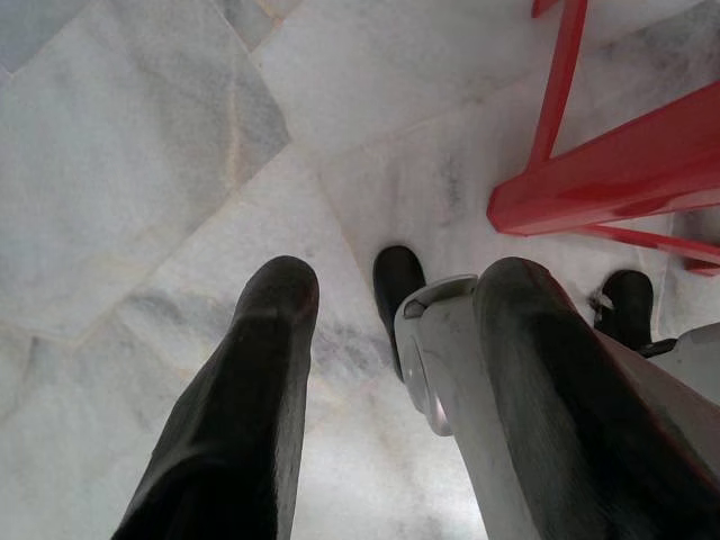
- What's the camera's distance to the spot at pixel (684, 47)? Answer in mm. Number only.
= 611
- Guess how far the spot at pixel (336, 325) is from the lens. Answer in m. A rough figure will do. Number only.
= 0.65
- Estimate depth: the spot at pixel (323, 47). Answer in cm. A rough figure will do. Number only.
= 62
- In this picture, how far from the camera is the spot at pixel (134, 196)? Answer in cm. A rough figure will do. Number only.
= 65
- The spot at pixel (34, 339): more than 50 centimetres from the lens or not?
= yes
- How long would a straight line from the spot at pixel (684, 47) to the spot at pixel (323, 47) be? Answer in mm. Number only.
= 490
